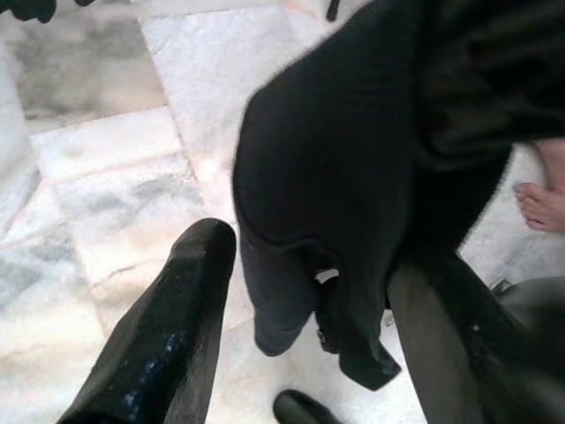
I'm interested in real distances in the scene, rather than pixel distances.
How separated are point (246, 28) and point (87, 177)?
475mm

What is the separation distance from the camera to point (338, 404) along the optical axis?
63.1cm

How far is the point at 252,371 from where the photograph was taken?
648mm

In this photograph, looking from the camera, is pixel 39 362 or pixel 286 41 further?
pixel 286 41

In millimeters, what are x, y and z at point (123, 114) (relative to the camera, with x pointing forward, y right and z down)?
(760, -340, -209)

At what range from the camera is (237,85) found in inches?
30.45

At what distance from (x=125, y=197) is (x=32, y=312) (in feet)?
0.933

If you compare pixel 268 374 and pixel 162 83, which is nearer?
pixel 268 374

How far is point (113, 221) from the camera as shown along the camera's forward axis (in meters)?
0.718

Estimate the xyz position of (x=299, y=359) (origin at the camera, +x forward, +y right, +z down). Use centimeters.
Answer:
(64.9, 3.3, 27.1)

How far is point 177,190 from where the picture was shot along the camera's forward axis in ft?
2.388

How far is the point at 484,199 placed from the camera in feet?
0.269

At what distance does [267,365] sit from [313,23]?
2.397ft

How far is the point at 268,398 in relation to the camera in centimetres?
63.8

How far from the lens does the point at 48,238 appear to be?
0.713 metres

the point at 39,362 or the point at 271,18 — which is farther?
the point at 271,18

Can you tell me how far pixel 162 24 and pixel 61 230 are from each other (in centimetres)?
50.5
